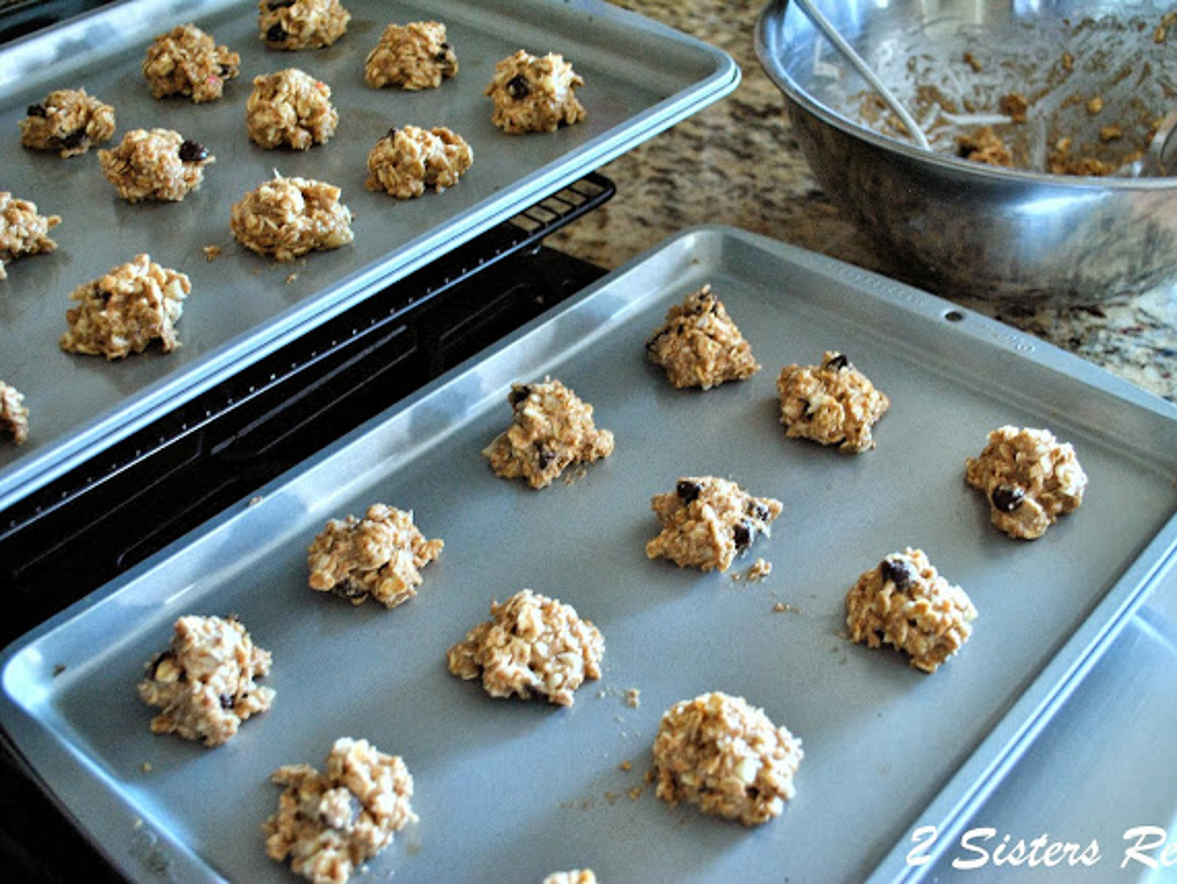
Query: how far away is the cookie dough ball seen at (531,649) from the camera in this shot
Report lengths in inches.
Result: 23.1 inches
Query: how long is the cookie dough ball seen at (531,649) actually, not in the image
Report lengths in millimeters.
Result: 48 millimeters
